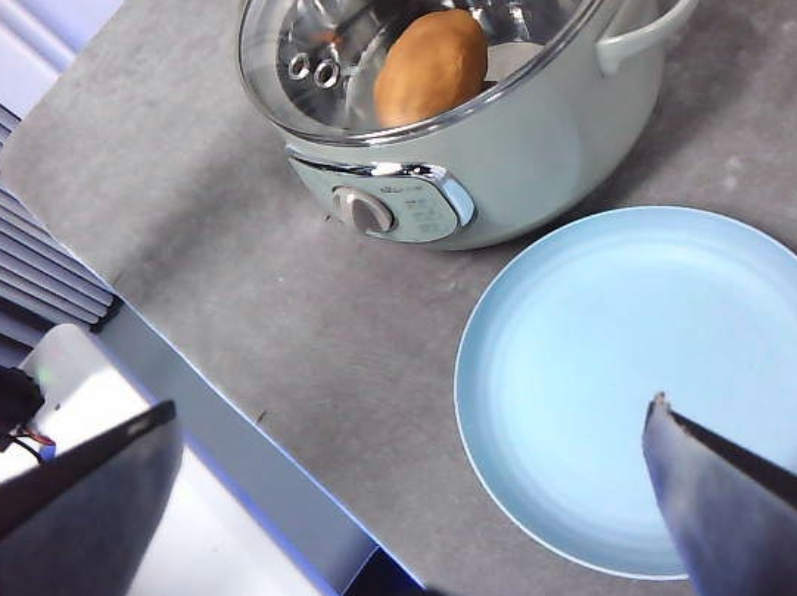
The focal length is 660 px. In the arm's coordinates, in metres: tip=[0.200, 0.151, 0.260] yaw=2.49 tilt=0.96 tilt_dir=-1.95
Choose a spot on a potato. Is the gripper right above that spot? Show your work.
Potato: at (430, 65)
Spot straight below the gripper: (586, 584)
Offset right in the picture ≈ -0.041 m
Offset up in the picture ≈ 0.270 m
Picture right, in the arm's axes = (cos(yaw), sin(yaw)) = (cos(2.49), sin(2.49)) = (-0.795, 0.606)
Picture up, in the arm's axes = (-sin(yaw), cos(yaw)) = (-0.606, -0.795)
Move = offset right × picture right + offset up × picture up = -0.041 × (-0.795, 0.606) + 0.270 × (-0.606, -0.795) = (-0.131, -0.239) m
New position = tip + move = (0.200, 0.151) + (-0.131, -0.239) = (0.069, -0.088) m
Distance to move = √((-0.131)² + (-0.239)²) = 0.273 m
Lined up (within 0.02 m)? 0.273 ≥ 0.02, so no
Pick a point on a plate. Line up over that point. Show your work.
Plate: at (582, 339)
Spot straight below the gripper: (586, 584)
Offset right in the picture ≈ 0.016 m
Offset up in the picture ≈ 0.129 m
Picture right, in the arm's axes = (cos(yaw), sin(yaw)) = (cos(2.49), sin(2.49)) = (-0.795, 0.606)
Picture up, in the arm's axes = (-sin(yaw), cos(yaw)) = (-0.606, -0.795)
Move = offset right × picture right + offset up × picture up = 0.016 × (-0.795, 0.606) + 0.129 × (-0.606, -0.795) = (-0.091, -0.093) m
New position = tip + move = (0.200, 0.151) + (-0.091, -0.093) = (0.109, 0.058) m
Distance to move = √((-0.091)² + (-0.093)²) = 0.130 m
Lined up before moving (within 0.02 m)? 0.130 ≥ 0.02, so no
